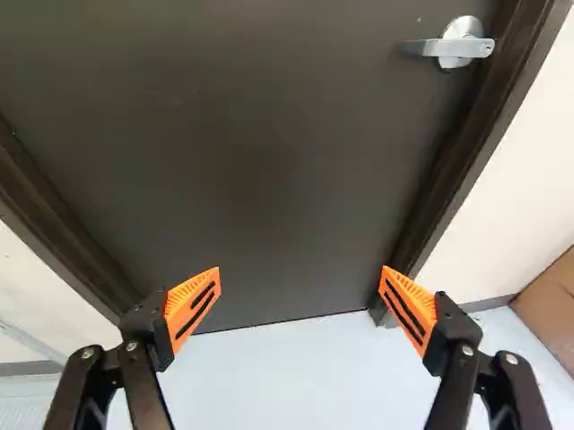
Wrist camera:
Is the spot at pixel column 178, row 98 further back in the scene than the spot at pixel column 96, row 339? -> no
Is the spot at pixel column 148, row 398 further back in the scene than the spot at pixel column 328, row 248? -> no
Is the spot at pixel column 232, row 241 further back in the scene than the spot at pixel column 186, row 370? -> no
